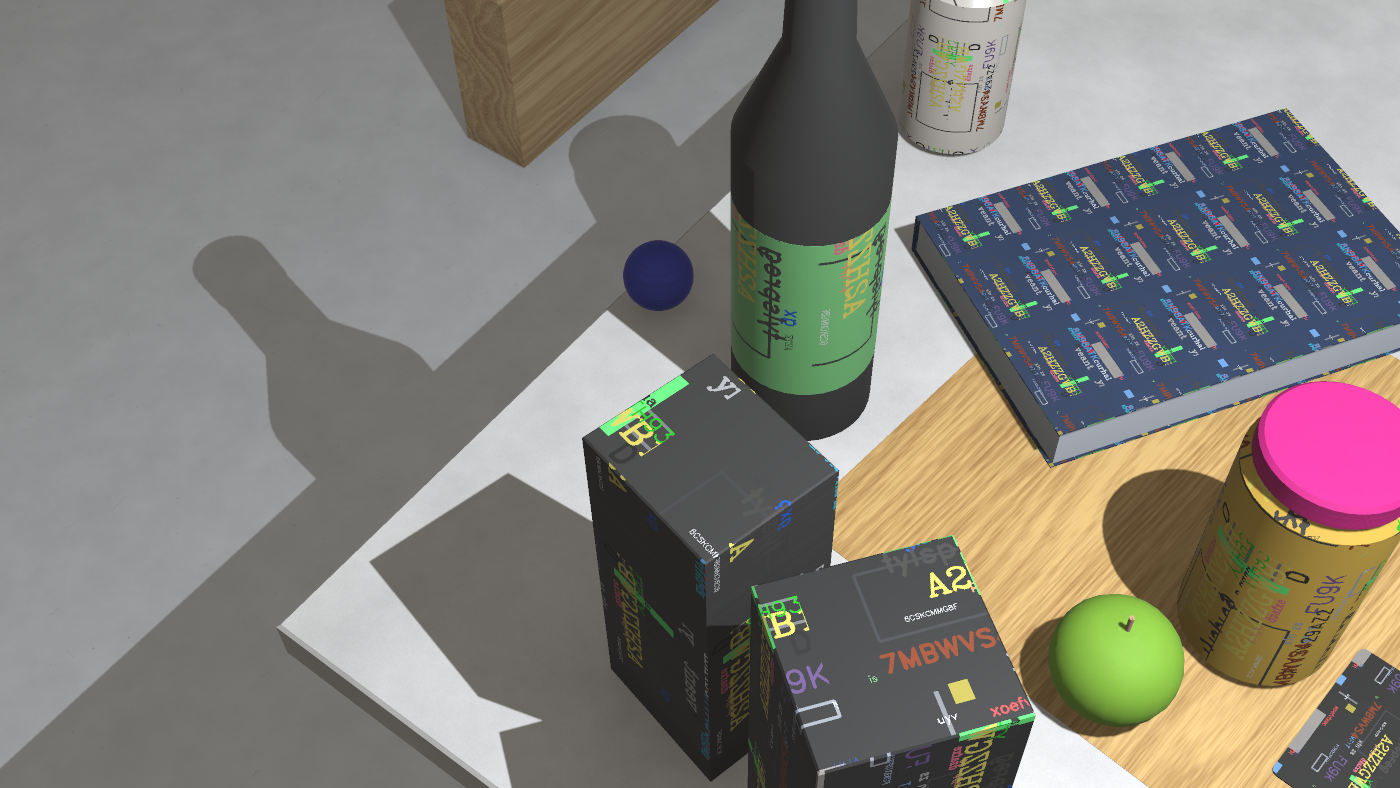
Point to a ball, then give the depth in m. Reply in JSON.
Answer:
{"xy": [658, 275], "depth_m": 0.868}

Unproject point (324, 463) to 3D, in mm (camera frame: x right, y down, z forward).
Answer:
(-403, 75, 1699)

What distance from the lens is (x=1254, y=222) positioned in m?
0.893

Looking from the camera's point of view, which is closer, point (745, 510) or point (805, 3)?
point (745, 510)

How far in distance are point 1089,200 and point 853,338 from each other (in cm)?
20.8

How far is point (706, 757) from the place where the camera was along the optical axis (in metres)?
0.705

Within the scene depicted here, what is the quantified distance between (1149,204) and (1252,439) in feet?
0.880

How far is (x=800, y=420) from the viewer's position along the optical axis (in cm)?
82.6

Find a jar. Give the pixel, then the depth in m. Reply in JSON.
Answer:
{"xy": [1295, 534], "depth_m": 0.650}

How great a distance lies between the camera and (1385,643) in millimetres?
759

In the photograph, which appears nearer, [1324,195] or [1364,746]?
[1364,746]

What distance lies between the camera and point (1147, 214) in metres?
0.898

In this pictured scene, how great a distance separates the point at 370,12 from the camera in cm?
216.9

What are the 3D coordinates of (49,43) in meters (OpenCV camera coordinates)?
(-0.880, -0.474, 2.139)

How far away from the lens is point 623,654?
72.6cm

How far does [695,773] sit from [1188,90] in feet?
1.832

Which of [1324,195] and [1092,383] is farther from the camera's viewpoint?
[1324,195]

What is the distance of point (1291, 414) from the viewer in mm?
661

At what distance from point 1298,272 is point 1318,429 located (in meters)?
0.239
